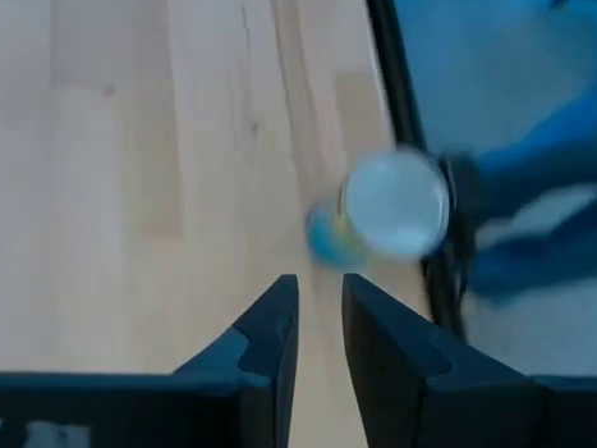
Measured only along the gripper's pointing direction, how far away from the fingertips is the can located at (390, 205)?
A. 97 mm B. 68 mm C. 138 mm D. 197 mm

C

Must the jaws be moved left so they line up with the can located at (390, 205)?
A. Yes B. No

B

